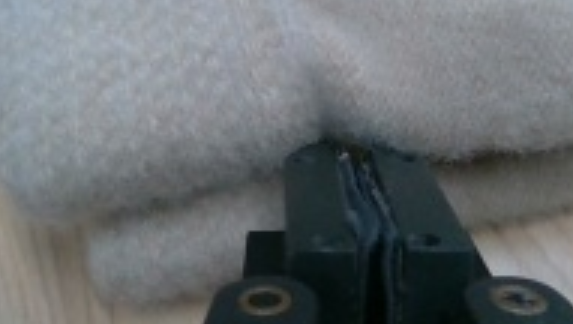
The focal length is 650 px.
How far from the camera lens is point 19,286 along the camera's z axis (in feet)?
0.41

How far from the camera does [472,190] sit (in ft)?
0.32

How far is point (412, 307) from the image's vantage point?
74 mm

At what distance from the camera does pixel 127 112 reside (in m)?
0.11

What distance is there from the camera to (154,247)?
0.10 metres

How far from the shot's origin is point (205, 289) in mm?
99

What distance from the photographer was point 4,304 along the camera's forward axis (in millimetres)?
123

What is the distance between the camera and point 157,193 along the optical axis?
0.10m

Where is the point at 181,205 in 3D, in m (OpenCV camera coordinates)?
(-0.016, 0.007, 0.101)

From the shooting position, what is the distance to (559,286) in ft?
0.36

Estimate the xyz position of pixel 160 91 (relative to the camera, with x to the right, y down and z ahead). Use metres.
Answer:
(-0.022, -0.012, 0.113)
